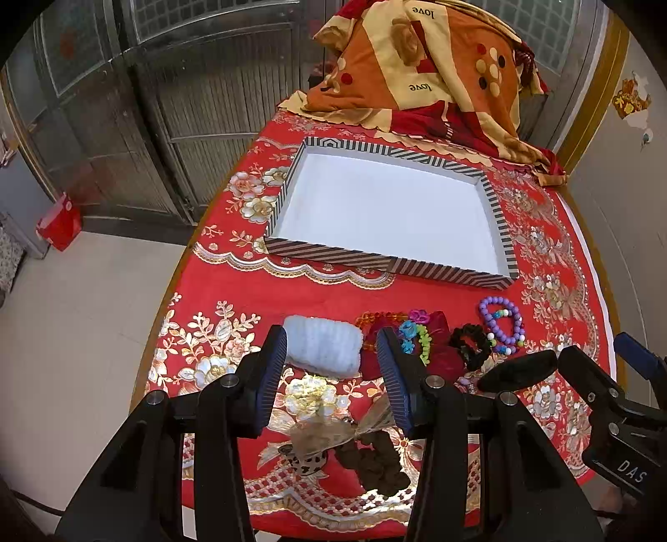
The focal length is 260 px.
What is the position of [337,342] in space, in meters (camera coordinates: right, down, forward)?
(0.006, 0.064, 0.229)

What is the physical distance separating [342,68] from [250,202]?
419 millimetres

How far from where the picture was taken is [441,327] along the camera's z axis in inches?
9.84

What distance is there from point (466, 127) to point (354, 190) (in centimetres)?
39.6

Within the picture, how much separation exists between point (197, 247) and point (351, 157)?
0.967 ft

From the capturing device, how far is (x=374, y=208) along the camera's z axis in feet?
1.184

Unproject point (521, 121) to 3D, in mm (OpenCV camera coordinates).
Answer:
(660, -519, 582)

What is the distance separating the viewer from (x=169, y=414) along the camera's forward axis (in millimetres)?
62

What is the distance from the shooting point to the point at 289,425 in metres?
0.219

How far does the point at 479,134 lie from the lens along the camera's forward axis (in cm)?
48.3

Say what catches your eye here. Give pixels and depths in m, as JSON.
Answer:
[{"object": "white scrunchie", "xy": [323, 346], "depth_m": 0.227}]

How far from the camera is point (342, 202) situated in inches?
14.32

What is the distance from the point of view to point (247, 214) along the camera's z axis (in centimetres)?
34.9

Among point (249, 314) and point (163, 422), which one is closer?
point (163, 422)

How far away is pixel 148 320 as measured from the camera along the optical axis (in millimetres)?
1088

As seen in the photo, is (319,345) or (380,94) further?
(380,94)

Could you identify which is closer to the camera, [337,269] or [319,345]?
[319,345]

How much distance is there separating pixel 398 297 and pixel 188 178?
1244 mm
